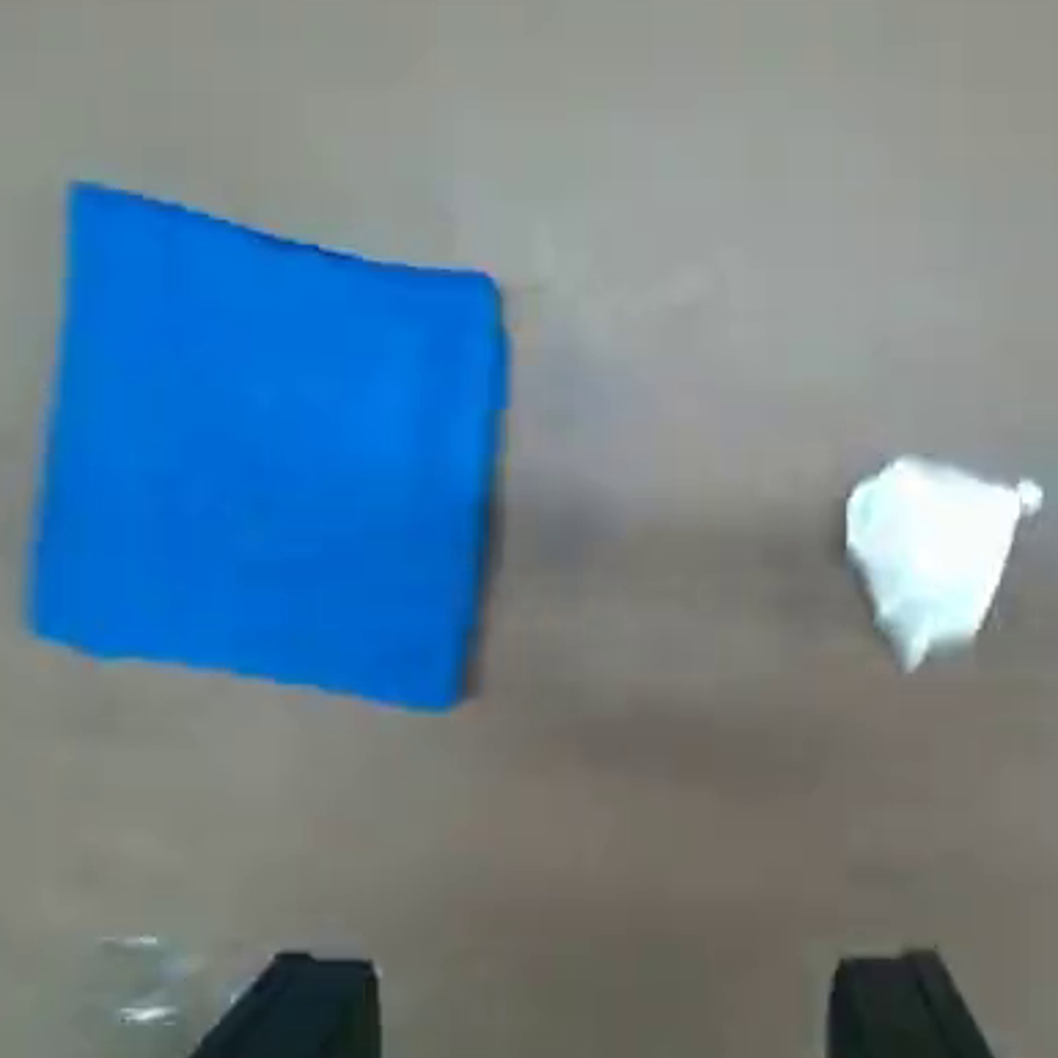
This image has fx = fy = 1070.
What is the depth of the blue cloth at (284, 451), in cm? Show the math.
Actual size ≈ 17.8 cm
Edge pixels: (54, 413), (490, 485)
Size in pixels = √((490 − 54)² + (485 − 413)²) = 442 px
Distance from the camera = focal length × actual size ÷ size in pixels = 1070 × 17.8 ÷ 442 = 43.1 cm
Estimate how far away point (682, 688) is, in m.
0.494
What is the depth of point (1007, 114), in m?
0.442
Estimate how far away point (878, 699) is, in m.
0.497
